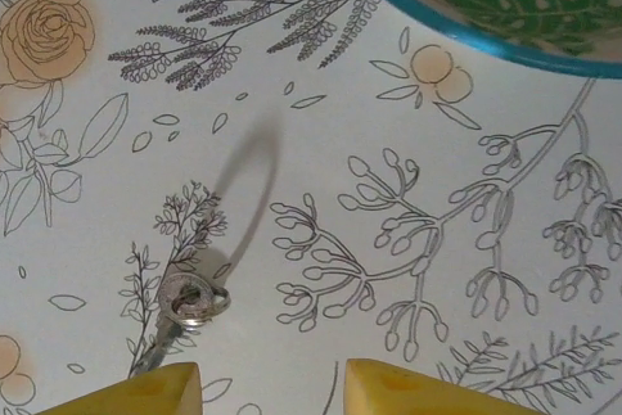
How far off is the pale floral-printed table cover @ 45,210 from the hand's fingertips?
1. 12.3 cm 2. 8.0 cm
2
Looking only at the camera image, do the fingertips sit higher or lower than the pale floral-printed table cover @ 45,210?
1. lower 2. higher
1
